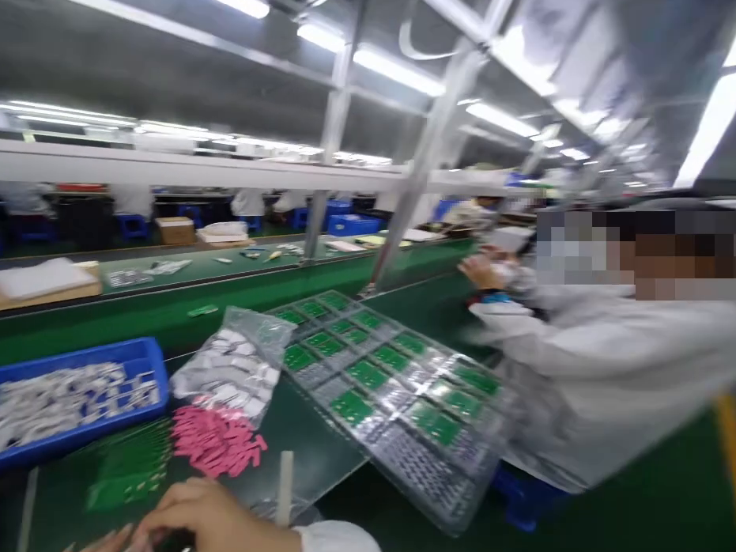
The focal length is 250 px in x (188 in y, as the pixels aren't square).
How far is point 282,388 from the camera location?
473 millimetres

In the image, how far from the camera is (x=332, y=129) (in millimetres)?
808

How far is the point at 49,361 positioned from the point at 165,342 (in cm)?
22.3

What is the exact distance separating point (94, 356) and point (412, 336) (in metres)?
0.72

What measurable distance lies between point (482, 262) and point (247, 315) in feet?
2.32

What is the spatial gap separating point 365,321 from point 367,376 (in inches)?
8.60

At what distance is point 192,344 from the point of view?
0.51m

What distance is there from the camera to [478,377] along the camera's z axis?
25.98 inches

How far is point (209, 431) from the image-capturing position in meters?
0.33

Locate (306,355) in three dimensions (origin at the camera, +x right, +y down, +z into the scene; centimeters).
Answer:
(-13.2, 23.5, 54.6)

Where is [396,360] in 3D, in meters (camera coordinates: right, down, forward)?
(0.057, 0.257, 0.639)

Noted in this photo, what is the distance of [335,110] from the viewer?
77.0 cm

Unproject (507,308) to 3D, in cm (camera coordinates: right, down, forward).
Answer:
(33.6, 11.0, 82.9)

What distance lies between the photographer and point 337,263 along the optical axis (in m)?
1.26

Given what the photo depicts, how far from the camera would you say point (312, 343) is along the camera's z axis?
0.59m

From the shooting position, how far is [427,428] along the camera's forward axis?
499mm
